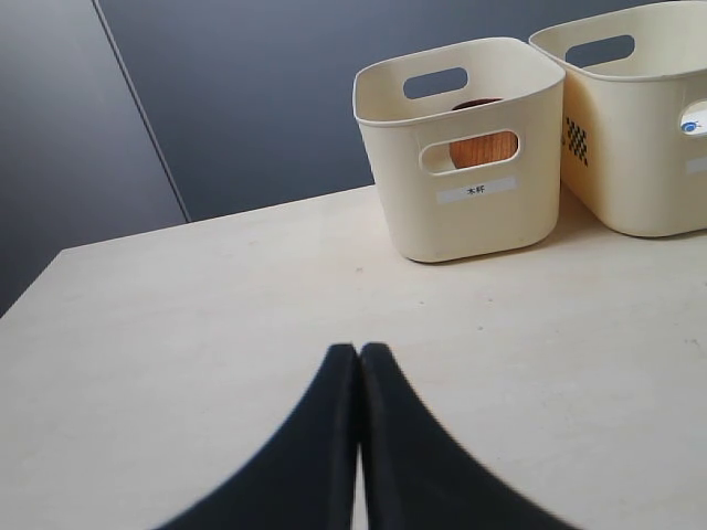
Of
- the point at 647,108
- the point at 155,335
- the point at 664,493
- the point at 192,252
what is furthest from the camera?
the point at 192,252

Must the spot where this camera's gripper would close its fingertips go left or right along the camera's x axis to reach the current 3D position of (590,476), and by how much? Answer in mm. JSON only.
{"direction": "right", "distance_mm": 132}

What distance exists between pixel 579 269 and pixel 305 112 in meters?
0.681

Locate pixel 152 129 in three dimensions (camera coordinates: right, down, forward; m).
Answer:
(-0.380, -0.212, 1.046)

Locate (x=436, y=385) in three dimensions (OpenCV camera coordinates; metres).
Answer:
(0.061, 0.105, 0.392)

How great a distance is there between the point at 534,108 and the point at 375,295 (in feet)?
0.700

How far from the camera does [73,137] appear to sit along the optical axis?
1036mm

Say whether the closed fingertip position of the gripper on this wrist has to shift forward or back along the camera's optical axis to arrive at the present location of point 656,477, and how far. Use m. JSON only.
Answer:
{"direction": "forward", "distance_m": 0.178}

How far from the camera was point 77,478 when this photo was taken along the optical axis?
0.391m

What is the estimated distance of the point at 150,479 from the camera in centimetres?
37.6

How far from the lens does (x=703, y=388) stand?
0.344m

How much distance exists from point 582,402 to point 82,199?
1.020m

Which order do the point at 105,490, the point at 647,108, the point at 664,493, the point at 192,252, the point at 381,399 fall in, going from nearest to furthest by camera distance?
the point at 381,399
the point at 664,493
the point at 105,490
the point at 647,108
the point at 192,252

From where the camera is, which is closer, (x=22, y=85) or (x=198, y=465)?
(x=198, y=465)

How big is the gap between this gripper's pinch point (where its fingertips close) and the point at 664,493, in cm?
25.7

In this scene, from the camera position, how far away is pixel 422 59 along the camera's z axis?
64.2 centimetres

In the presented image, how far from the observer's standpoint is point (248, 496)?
6.4 centimetres

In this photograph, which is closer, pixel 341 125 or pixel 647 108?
pixel 647 108

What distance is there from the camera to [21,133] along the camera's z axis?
1016 millimetres

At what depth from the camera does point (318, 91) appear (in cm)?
101.6

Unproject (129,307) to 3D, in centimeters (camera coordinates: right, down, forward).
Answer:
(-23.7, 7.2, 58.6)

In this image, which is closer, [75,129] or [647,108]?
[647,108]

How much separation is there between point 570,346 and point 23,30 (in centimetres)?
101.4

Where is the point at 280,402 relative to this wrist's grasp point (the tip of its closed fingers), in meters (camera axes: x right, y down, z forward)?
(-0.056, 0.091, 0.294)

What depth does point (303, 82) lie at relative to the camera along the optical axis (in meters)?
1.008

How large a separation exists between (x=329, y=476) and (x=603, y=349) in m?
0.371

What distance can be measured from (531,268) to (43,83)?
3.031 feet
